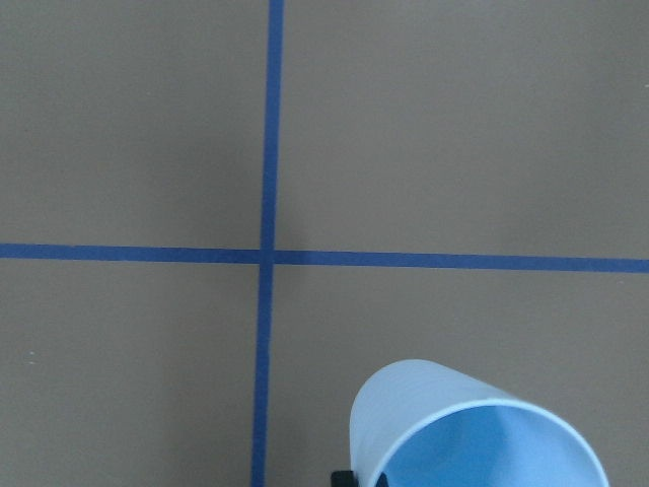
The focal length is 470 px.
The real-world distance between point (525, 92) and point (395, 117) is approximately 9.4 centimetres.
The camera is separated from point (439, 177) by 33.2 centimetres.
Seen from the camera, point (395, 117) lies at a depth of 32.7 centimetres.
